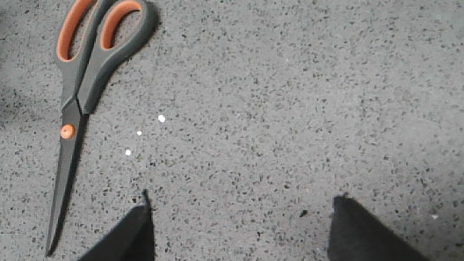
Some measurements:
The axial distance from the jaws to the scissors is twenty-one centimetres.
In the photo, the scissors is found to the left of the gripper.
